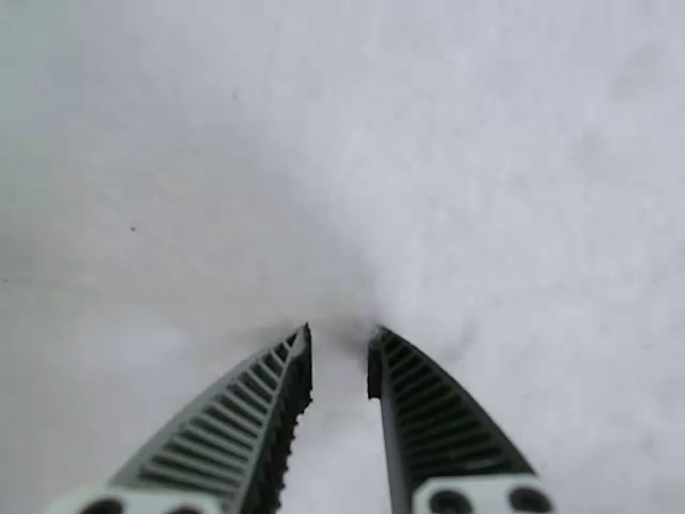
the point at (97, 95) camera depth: 0.110 metres
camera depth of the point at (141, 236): 0.119 metres
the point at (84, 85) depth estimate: 0.110 metres
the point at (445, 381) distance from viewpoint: 0.102 metres
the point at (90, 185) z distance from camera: 0.116 metres
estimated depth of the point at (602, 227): 0.117 metres
